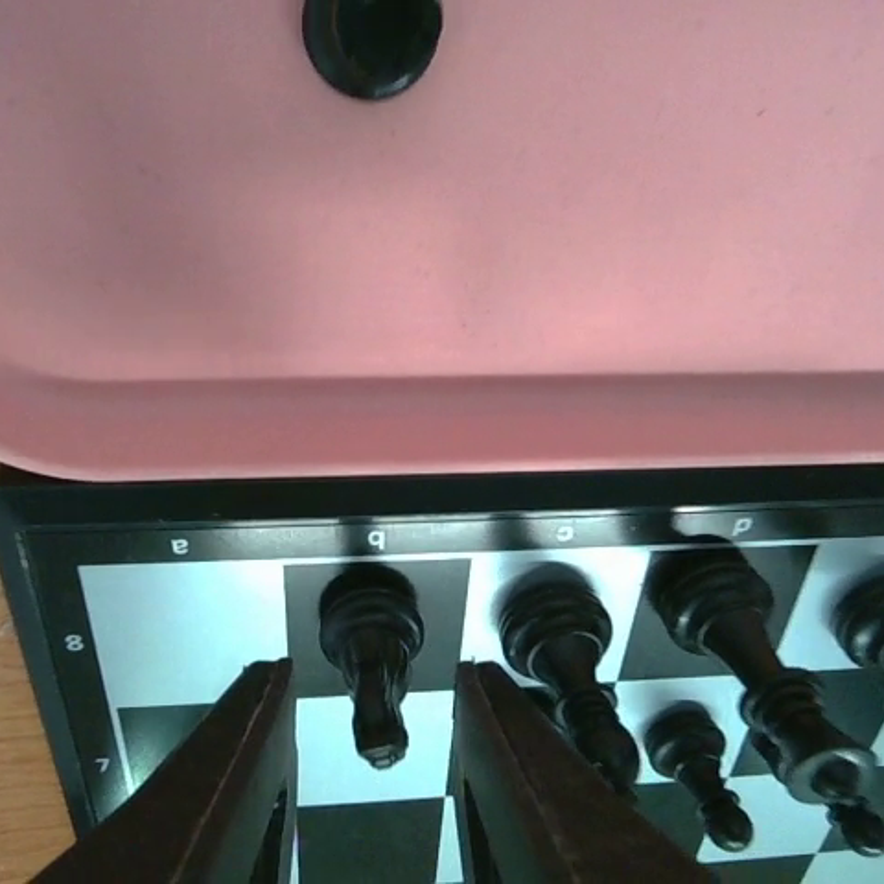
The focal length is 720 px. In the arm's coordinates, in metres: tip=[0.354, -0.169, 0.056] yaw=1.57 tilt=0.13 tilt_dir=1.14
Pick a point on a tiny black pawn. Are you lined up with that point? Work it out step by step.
Tiny black pawn: pixel (684, 741)
Where the gripper would land: (360, 590)
Offset right in the image ≈ 0.064 m
Offset up in the image ≈ -0.044 m
Image right, in the arm's axes = (cos(yaw), sin(yaw)) = (cos(1.57), sin(1.57)) = (0.001, 1.000)
Image up, in the arm's axes = (-sin(yaw), cos(yaw)) = (-1.000, 0.001)
Move = offset right * image right + offset up * image up = 0.064 * (0.001, 1.000) + (-0.044) * (-1.000, 0.001) = (0.044, 0.064) m
Target = tip + move = (0.354, -0.169) + (0.044, 0.064) = (0.398, -0.105) m
Length of the move = sqrt(0.044^2 + 0.064^2) = 0.078 m
Lined up (within 0.02 m)? 0.078 >= 0.02, so no
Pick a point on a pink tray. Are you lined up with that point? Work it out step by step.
Pink tray: pixel (647, 234)
Where the gripper would land: (360, 590)
Offset right in the image ≈ 0.047 m
Offset up in the image ≈ 0.051 m
Image right, in the arm's axes = (cos(yaw), sin(yaw)) = (cos(1.57), sin(1.57)) = (0.001, 1.000)
Image up, in the arm's axes = (-sin(yaw), cos(yaw)) = (-1.000, 0.001)
Move = offset right * image right + offset up * image up = 0.047 * (0.001, 1.000) + 0.051 * (-1.000, 0.001) = (-0.051, 0.047) m
Target = tip + move = (0.354, -0.169) + (-0.051, 0.047) = (0.303, -0.122) m
Length of the move = sqrt((-0.051)^2 + 0.047^2) = 0.069 m
Lined up (within 0.02 m)? 0.069 >= 0.02, so no
